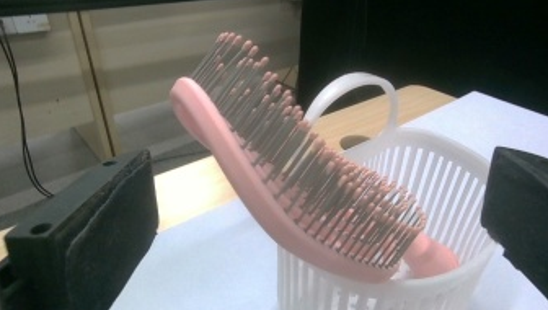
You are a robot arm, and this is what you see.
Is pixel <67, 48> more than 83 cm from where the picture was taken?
yes

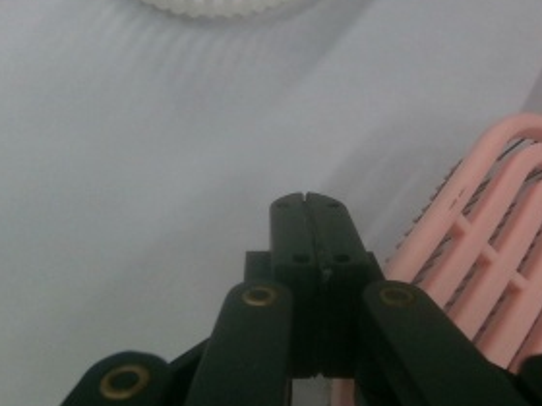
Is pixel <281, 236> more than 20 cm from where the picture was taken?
no

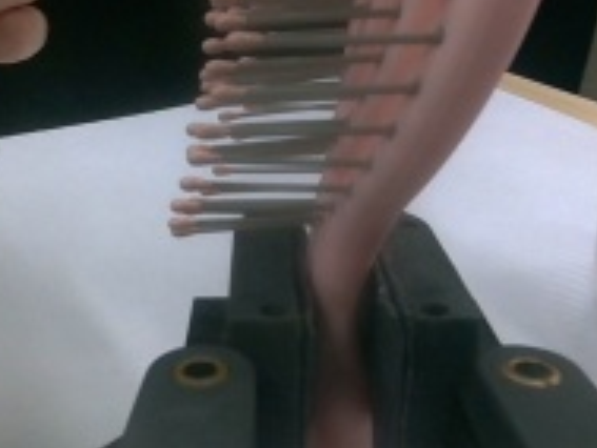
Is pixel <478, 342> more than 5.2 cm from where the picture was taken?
yes

